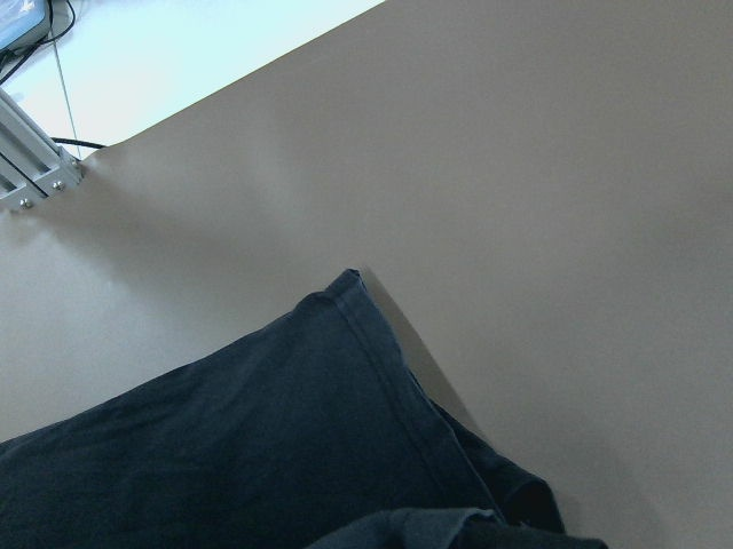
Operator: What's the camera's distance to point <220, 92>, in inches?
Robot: 20.4 in from the camera.
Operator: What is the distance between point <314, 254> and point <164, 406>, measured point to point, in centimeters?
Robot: Around 14.3 cm.
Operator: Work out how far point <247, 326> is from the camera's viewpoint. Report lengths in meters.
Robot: Roughly 0.370 m from the viewpoint.
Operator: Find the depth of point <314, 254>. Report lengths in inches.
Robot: 15.3 in from the camera.
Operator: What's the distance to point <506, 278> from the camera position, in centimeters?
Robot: Roughly 33.6 cm from the viewpoint.
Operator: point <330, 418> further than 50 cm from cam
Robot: no
